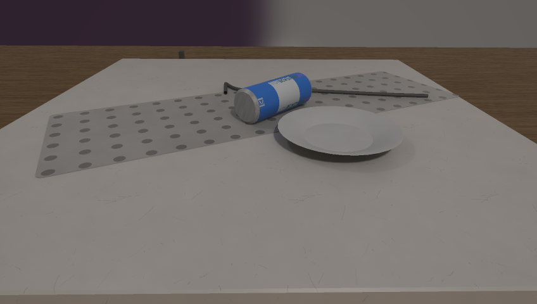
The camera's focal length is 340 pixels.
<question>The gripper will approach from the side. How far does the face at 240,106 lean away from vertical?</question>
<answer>0 degrees.</answer>
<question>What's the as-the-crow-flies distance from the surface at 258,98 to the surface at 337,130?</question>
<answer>12 centimeters.</answer>
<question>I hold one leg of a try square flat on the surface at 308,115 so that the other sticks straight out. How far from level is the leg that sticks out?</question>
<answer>68 degrees.</answer>
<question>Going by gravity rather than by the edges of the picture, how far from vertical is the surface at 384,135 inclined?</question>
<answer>68 degrees.</answer>
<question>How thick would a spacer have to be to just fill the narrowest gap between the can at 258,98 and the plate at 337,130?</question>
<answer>2 centimeters.</answer>
